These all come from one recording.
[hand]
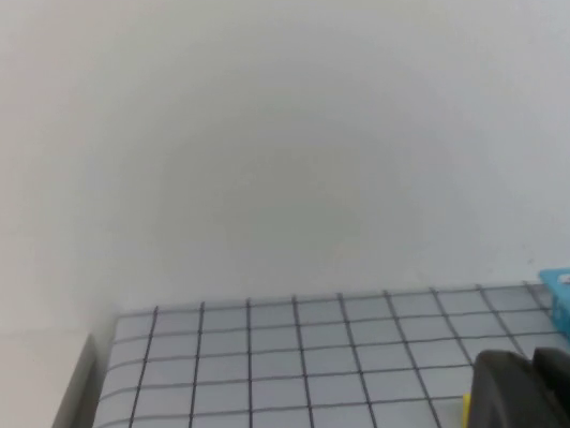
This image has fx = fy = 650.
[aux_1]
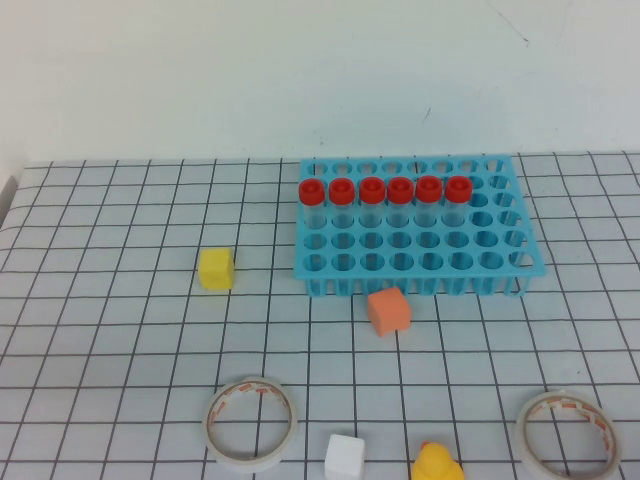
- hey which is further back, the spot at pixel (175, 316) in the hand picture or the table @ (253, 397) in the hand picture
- the spot at pixel (175, 316) in the hand picture
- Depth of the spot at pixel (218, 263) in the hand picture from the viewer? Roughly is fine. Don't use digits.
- sixty-eight centimetres
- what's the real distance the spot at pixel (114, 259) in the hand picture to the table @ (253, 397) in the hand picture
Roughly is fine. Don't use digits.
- twenty-two centimetres
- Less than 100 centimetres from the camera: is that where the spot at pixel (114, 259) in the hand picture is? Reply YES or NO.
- YES
